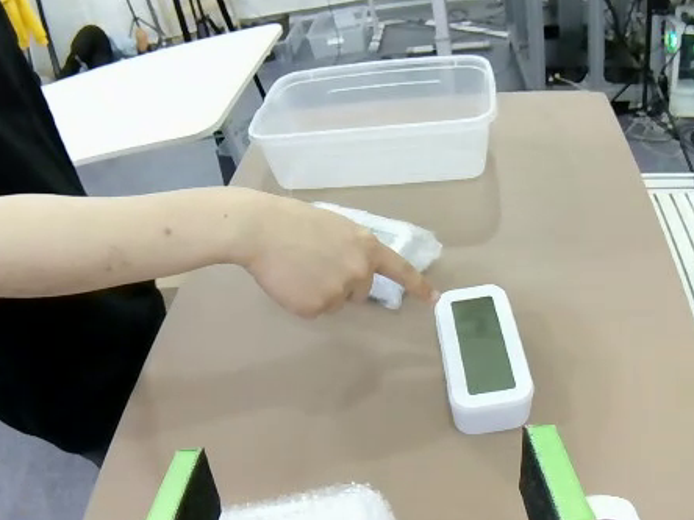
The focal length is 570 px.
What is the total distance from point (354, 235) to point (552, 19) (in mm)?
2635

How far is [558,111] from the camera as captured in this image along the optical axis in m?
0.84

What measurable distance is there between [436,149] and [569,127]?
248 mm

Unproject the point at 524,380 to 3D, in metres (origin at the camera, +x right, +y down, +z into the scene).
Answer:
(0.148, 0.099, 0.450)

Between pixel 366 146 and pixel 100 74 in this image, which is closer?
pixel 366 146

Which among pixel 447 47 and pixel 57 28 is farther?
pixel 57 28

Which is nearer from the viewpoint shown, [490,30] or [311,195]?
[311,195]

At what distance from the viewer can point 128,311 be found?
0.71m

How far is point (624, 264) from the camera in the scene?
0.58m

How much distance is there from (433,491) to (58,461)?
5.395 ft

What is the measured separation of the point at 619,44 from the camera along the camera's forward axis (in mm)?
2407

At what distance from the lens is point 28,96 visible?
0.57 m

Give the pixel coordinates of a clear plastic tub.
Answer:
[379, 117]

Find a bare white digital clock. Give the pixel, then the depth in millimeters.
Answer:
(483, 356), 478 millimeters

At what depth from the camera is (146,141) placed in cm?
104.3

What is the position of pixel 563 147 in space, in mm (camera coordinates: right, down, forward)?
(309, -164, 766)

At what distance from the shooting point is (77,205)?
0.41 meters

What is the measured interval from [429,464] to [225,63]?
109.6 centimetres

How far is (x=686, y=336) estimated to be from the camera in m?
0.49
